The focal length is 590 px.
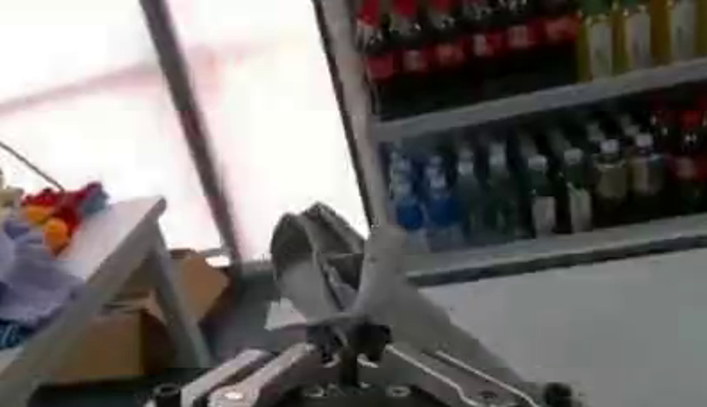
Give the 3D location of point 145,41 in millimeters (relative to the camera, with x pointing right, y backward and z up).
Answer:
(-707, -1936, 548)

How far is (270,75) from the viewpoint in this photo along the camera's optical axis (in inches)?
76.10

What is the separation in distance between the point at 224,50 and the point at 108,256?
1.237 metres

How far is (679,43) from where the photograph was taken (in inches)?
46.41

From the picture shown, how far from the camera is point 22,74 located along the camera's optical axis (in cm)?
203.6

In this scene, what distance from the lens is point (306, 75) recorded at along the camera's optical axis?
1.916 m

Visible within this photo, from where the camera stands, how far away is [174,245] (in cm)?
228.1

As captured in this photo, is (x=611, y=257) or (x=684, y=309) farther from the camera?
(x=611, y=257)

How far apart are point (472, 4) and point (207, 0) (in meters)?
0.990

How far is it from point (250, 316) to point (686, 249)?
4.406 ft

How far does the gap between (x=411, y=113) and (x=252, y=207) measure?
103.5cm

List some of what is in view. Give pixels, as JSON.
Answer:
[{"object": "grey cloth", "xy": [334, 256]}]

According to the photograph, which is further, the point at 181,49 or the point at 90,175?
the point at 90,175

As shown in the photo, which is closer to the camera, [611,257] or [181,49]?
[611,257]

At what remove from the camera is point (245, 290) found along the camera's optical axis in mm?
2214

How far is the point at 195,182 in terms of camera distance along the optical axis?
7.043ft

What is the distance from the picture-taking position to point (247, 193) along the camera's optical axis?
2.132 meters

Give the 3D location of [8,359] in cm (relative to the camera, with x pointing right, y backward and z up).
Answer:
(-37.9, -62.0, -17.2)
